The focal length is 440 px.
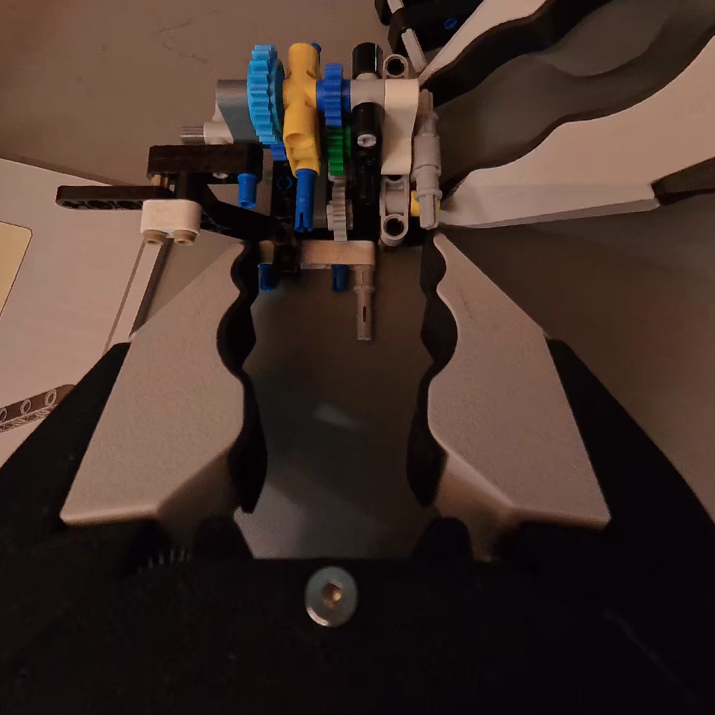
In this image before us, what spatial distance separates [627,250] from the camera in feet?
0.49

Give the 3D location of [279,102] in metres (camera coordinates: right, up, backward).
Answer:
(-0.018, 0.060, -0.094)

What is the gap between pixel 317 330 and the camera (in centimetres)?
14.7

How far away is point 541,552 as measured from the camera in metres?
0.06

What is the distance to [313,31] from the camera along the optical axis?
0.15 meters

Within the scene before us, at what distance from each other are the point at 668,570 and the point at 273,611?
0.163ft

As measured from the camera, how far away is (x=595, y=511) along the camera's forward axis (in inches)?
2.70

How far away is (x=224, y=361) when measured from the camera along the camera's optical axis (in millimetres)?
88

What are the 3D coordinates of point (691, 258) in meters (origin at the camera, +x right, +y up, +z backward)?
(0.110, 0.035, -0.149)

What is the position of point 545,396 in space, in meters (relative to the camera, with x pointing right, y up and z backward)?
(0.034, -0.006, -0.085)

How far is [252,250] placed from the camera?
0.398ft

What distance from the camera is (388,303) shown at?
0.485 ft

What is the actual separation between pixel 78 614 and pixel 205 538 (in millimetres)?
15

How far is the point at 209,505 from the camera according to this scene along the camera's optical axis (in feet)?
0.23
